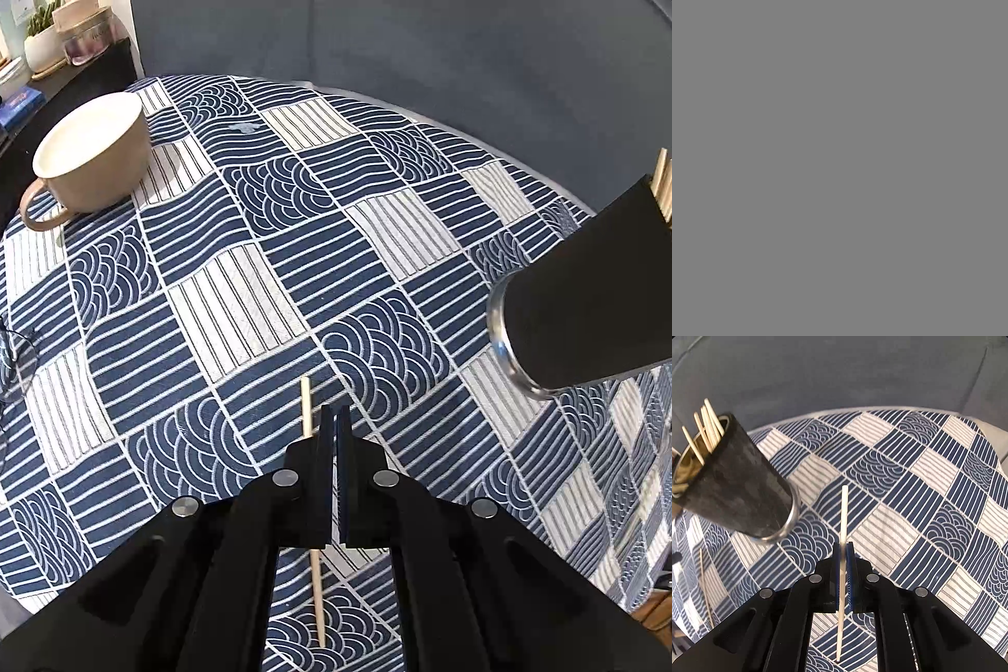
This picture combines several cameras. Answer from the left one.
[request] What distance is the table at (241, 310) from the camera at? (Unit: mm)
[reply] 196 mm from the camera.
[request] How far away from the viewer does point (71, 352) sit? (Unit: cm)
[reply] Depth: 16.4 cm.
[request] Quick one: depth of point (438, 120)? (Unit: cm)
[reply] Depth: 29.3 cm.
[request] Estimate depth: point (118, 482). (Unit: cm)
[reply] Somewhere near 14.9 cm.
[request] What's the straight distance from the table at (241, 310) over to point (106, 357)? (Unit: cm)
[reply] roughly 9.9 cm
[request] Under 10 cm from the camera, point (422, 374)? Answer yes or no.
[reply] no
